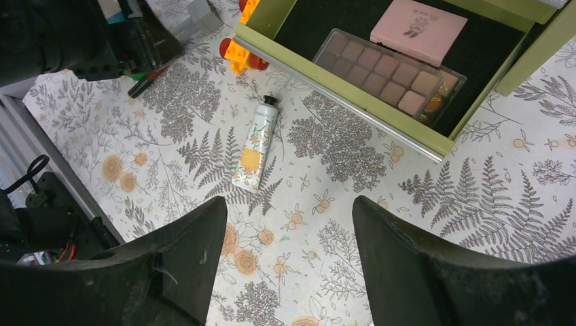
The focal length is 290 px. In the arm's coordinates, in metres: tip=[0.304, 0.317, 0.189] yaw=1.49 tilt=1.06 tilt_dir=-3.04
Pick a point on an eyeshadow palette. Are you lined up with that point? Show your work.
Eyeshadow palette: at (401, 81)
Going straight down, the gripper lands at: (345, 207)
Error right in the image: about 0.064 m
Error up in the image: about 0.118 m
Image right, in the arm's axes = (cos(yaw), sin(yaw)) = (cos(1.49), sin(1.49)) = (0.081, 0.997)
Image up, in the arm's axes = (-sin(yaw), cos(yaw)) = (-0.997, 0.081)
Move = error right * image right + error up * image up = 0.064 * (0.081, 0.997) + 0.118 * (-0.997, 0.081) = (-0.112, 0.073) m
Goal = tip + move = (0.304, 0.317) + (-0.112, 0.073) = (0.192, 0.390) m
Length of the move = sqrt((-0.112)^2 + 0.073^2) = 0.134 m
Lined up (within 0.02 m)? 0.134 >= 0.02, so no
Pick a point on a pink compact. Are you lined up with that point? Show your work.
Pink compact: at (416, 28)
Going straight down, the gripper lands at: (345, 207)
Error right in the image: about 0.082 m
Error up in the image: about 0.168 m
Image right, in the arm's axes = (cos(yaw), sin(yaw)) = (cos(1.49), sin(1.49)) = (0.081, 0.997)
Image up, in the arm's axes = (-sin(yaw), cos(yaw)) = (-0.997, 0.081)
Move = error right * image right + error up * image up = 0.082 * (0.081, 0.997) + 0.168 * (-0.997, 0.081) = (-0.161, 0.095) m
Goal = tip + move = (0.304, 0.317) + (-0.161, 0.095) = (0.143, 0.412) m
Length of the move = sqrt((-0.161)^2 + 0.095^2) = 0.187 m
Lined up (within 0.02 m)? 0.187 >= 0.02, so no
